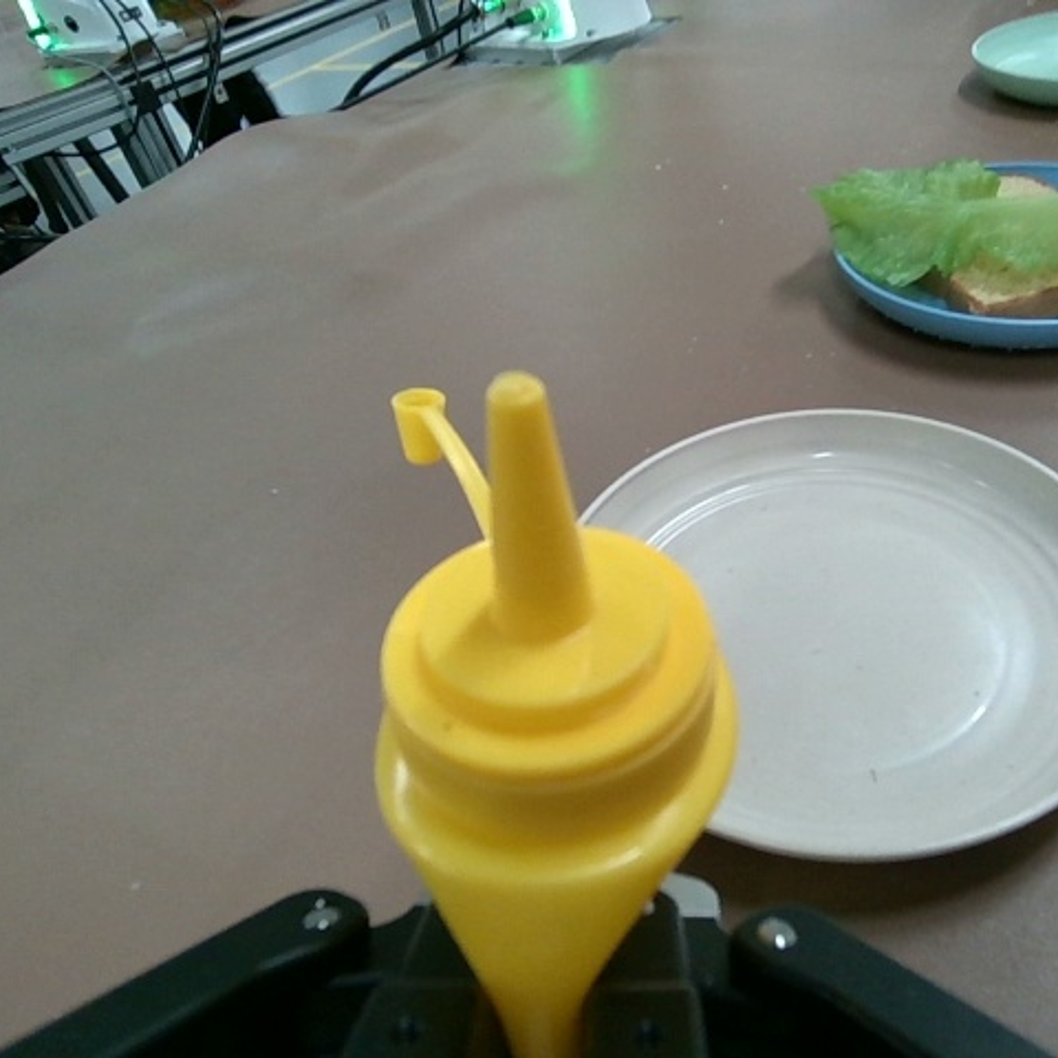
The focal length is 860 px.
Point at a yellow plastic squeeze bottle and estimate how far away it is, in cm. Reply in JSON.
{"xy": [558, 737], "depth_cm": 9.3}
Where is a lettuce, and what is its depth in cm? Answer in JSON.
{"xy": [900, 221], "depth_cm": 45.1}
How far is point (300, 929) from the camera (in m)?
0.109
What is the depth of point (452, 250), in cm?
60.1
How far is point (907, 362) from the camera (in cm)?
42.6
